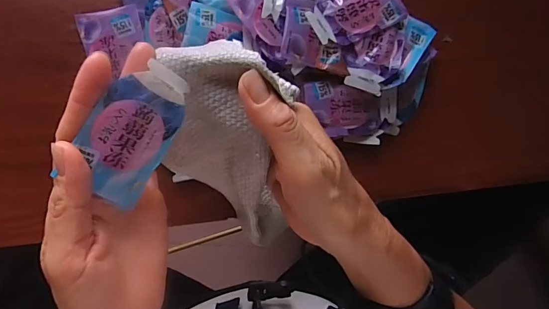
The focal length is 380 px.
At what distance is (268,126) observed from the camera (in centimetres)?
19.2

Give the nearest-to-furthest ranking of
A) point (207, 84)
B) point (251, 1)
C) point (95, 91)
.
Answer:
point (95, 91) < point (207, 84) < point (251, 1)

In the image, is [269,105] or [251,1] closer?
[269,105]

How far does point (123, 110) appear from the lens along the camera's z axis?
0.625 feet

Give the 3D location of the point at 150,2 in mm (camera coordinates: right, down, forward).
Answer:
(-97, -119, 291)

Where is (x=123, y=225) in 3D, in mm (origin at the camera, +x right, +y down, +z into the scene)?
(-88, 41, 215)

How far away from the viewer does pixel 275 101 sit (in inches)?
7.63

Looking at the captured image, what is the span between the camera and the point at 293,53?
29.8 centimetres

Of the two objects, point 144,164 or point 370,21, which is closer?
point 144,164

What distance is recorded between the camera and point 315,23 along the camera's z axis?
30.4 centimetres

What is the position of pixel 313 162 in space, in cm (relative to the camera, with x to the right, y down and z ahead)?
(1.9, 0.4, 19.8)

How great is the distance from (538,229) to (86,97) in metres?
1.148

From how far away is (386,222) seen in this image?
238 millimetres

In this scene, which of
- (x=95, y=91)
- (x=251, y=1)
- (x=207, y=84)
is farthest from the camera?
(x=251, y=1)

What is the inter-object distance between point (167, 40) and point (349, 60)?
0.145m

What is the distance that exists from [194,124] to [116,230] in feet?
0.246

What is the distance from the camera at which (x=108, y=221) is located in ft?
0.674

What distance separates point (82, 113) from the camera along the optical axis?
0.598 feet

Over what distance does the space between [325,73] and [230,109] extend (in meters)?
0.132

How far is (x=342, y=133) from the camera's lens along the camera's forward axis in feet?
1.056

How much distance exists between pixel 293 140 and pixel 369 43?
6.27 inches

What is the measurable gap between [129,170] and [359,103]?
0.643 feet
